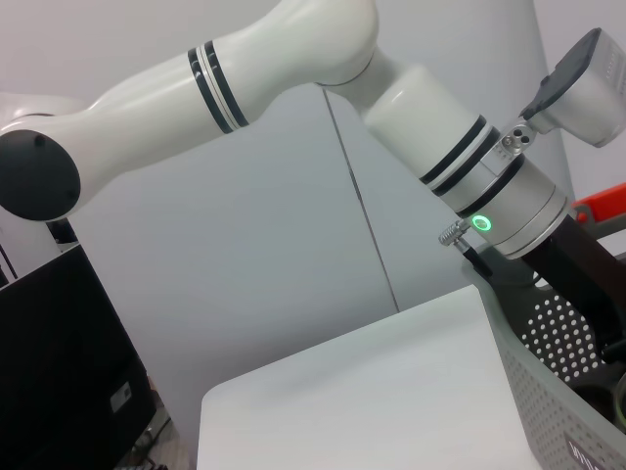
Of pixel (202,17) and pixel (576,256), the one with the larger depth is pixel (202,17).
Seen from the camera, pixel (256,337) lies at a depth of 93.0 centimeters.
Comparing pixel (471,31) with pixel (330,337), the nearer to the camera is pixel (471,31).
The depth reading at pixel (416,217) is 87.6 centimeters.
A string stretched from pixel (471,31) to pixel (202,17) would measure 35.7 centimeters.
